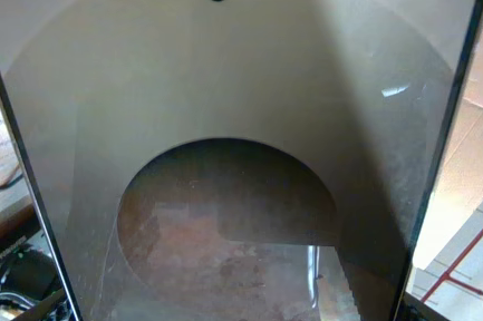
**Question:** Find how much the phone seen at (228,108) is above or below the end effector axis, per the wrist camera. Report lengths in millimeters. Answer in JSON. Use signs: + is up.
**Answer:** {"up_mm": 56}

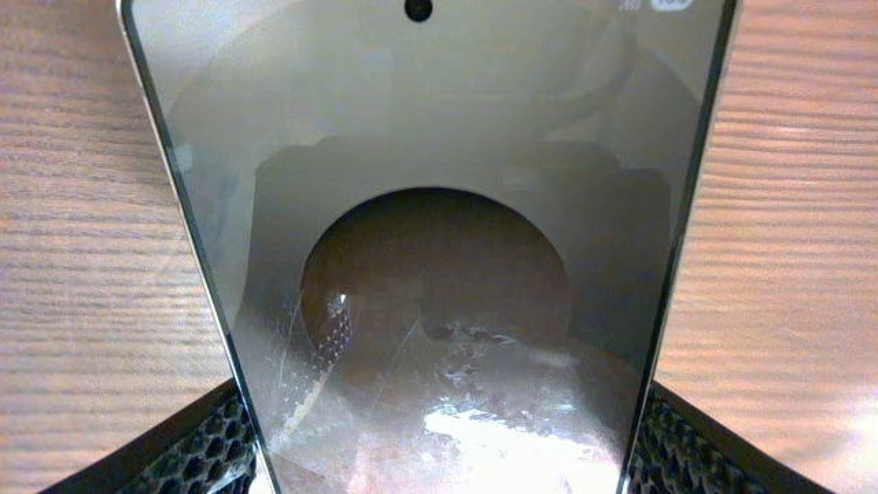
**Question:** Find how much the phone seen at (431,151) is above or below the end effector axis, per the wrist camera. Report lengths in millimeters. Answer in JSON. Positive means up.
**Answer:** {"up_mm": 57}

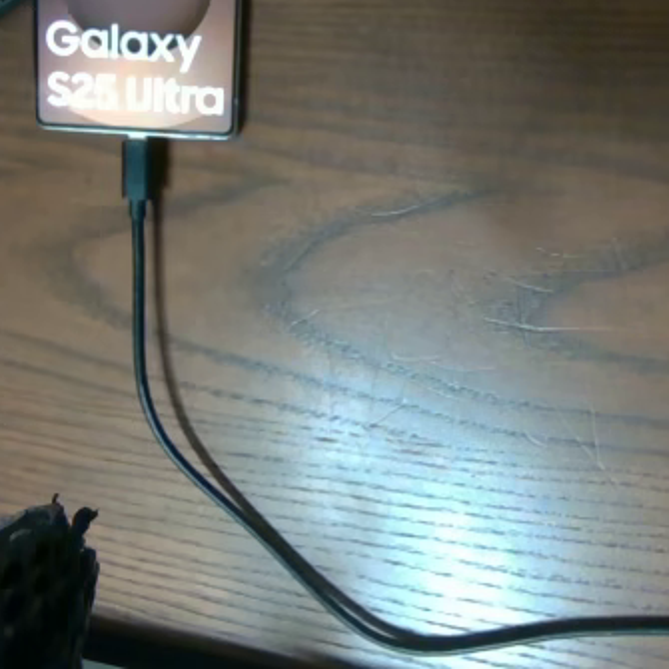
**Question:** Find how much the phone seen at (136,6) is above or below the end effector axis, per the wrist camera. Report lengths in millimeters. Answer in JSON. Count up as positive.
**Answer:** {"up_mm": 73}

